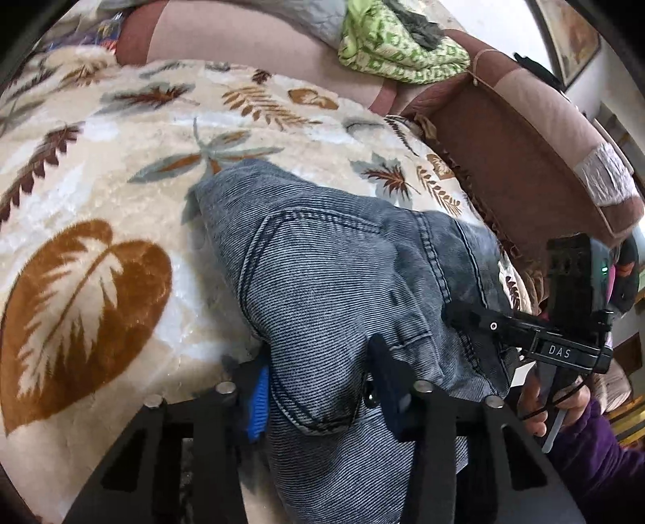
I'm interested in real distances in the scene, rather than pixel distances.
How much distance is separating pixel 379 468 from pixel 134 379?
0.127 m

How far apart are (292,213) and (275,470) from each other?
0.135 m

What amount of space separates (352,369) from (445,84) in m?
0.925

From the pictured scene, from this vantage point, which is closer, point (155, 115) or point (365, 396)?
point (365, 396)

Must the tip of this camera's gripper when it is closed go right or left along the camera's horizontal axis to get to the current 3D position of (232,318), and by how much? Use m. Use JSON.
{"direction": "left", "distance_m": 0.052}

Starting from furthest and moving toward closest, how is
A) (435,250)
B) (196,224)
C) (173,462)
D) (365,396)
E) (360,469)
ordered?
(435,250) → (196,224) → (365,396) → (360,469) → (173,462)

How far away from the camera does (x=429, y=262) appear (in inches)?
6.92

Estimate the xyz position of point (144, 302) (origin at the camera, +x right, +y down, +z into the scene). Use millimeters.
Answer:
(-100, 14, 114)

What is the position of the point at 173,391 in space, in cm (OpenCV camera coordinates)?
(-7.5, 5.8, 9.9)

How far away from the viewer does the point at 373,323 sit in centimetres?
13.1

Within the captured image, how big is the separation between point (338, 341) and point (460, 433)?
7.0 cm

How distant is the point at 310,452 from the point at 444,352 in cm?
10.8

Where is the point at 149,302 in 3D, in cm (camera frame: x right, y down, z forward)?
(-9.8, 1.4, 11.5)

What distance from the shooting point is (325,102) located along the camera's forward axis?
1.507ft

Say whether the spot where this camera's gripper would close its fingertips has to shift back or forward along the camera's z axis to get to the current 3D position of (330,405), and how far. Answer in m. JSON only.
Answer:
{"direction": "back", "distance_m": 0.029}

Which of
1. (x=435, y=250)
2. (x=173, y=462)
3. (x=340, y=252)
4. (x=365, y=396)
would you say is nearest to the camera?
(x=173, y=462)

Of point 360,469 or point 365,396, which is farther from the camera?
point 365,396

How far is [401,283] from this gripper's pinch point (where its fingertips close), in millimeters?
64

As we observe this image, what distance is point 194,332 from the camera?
0.121m

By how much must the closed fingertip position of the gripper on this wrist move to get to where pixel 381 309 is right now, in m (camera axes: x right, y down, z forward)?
(0.035, -0.016, 0.007)

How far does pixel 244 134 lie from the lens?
0.246 m

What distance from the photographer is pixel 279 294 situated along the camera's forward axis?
0.377 ft

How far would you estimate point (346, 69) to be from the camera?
473mm

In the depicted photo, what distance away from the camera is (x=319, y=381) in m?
0.104

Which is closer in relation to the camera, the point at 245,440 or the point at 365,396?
the point at 245,440

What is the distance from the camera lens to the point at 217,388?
0.075 meters

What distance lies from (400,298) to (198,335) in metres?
0.121
